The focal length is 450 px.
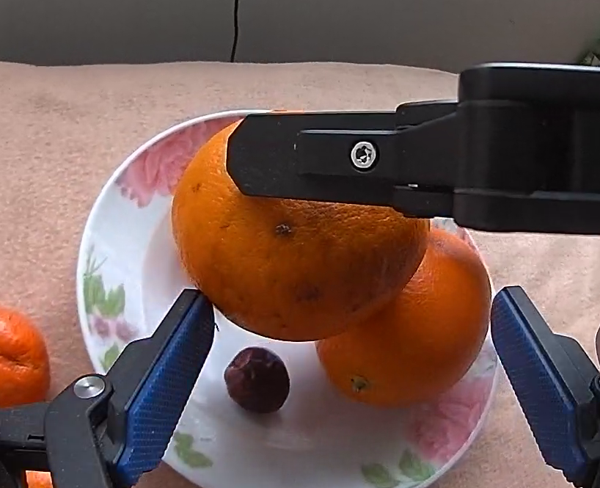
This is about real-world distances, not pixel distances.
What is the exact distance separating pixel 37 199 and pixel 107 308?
77mm

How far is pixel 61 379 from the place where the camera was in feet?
0.493

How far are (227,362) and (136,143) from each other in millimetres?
121

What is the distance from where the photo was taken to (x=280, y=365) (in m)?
0.163

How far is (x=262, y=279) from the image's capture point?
0.347 ft

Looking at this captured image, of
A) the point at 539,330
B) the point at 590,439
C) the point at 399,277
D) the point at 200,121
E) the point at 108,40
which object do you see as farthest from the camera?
the point at 108,40

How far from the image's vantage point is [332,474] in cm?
14.3

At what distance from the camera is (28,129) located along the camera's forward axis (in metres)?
0.198

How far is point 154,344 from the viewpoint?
0.314 feet

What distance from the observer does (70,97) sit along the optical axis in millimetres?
217

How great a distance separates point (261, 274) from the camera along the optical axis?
10.6 centimetres

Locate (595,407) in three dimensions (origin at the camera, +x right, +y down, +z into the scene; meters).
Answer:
(0.052, 0.033, 0.066)

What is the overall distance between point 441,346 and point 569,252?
0.210 m

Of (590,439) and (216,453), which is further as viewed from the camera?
(216,453)

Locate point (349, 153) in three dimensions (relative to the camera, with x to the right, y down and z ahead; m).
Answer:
(0.009, -0.016, 0.080)

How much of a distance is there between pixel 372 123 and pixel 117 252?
11.7cm

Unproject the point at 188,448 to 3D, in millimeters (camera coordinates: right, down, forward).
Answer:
(-36, 65, 129)

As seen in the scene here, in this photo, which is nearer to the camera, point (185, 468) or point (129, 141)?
point (185, 468)

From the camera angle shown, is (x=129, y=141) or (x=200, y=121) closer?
(x=200, y=121)

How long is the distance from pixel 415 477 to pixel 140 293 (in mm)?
119

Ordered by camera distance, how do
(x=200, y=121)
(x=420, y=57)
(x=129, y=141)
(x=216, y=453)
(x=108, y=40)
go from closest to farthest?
(x=216, y=453)
(x=200, y=121)
(x=129, y=141)
(x=108, y=40)
(x=420, y=57)

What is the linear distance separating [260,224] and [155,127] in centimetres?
15.2

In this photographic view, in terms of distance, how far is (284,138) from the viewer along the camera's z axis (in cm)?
9.3
